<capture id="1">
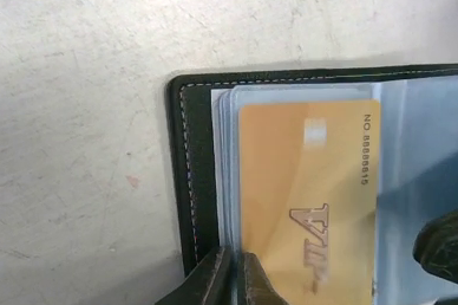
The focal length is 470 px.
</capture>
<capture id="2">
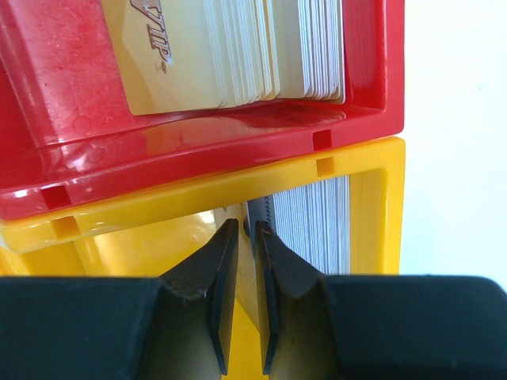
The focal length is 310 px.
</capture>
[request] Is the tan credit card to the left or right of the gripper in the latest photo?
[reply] Left.
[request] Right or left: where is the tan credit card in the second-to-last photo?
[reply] Right.
